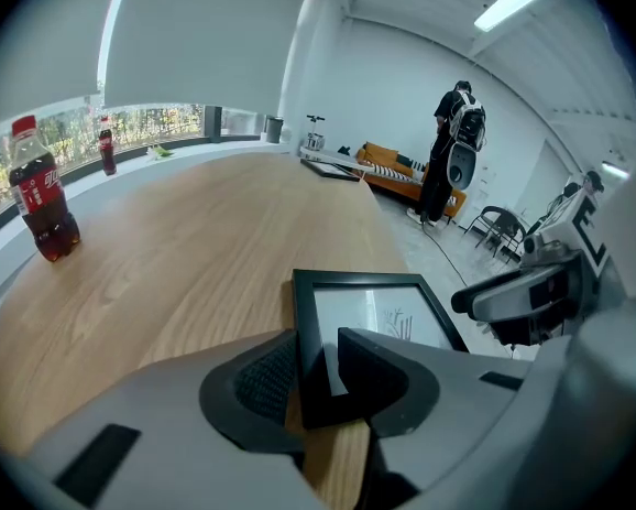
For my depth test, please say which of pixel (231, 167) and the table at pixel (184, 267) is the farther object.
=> pixel (231, 167)
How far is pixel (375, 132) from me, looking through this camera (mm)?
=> 2170
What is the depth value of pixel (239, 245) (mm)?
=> 163
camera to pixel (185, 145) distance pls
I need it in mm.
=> 792
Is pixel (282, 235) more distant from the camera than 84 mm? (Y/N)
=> Y.
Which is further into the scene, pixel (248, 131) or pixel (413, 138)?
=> pixel (413, 138)
